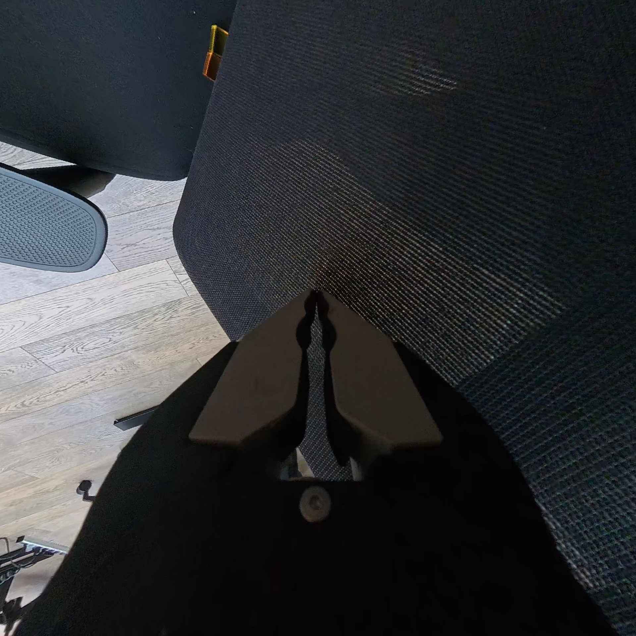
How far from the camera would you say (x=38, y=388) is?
108.2 cm

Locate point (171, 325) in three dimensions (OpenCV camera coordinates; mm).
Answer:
(-597, 32, 1086)

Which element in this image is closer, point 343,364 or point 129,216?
point 343,364

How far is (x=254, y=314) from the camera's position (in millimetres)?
185

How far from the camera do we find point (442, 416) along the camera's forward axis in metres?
0.07

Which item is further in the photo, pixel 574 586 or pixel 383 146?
pixel 383 146

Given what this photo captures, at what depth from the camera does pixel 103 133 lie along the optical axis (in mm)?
340

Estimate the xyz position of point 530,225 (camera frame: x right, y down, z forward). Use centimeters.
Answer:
(7.5, -3.3, 9.5)

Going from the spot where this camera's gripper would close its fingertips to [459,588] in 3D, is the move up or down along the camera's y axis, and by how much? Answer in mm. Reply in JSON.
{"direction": "down", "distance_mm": 56}

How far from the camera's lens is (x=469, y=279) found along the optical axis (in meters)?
0.11

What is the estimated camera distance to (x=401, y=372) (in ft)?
0.28

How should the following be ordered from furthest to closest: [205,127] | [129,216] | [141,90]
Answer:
[129,216] → [141,90] → [205,127]

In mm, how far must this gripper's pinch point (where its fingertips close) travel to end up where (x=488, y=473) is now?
112

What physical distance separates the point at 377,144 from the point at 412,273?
2.57 inches

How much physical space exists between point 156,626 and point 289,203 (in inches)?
6.73

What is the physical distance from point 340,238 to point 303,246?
0.03m

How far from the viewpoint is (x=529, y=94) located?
3.74 inches

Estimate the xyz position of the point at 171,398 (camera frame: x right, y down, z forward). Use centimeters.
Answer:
(-4.1, 2.3, 7.5)

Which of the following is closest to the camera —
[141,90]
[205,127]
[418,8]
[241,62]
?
[418,8]

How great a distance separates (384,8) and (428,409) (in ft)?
0.59

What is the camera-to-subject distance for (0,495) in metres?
1.44

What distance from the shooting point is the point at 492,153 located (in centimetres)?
10.1

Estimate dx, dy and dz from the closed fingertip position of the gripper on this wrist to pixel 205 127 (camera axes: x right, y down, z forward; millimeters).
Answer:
(-97, -149, 78)

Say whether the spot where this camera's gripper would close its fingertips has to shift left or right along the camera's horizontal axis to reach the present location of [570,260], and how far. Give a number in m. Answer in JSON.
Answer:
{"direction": "right", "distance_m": 0.084}

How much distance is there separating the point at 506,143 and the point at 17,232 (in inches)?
15.45

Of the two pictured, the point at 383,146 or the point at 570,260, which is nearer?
the point at 570,260

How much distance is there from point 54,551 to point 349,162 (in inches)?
126.62
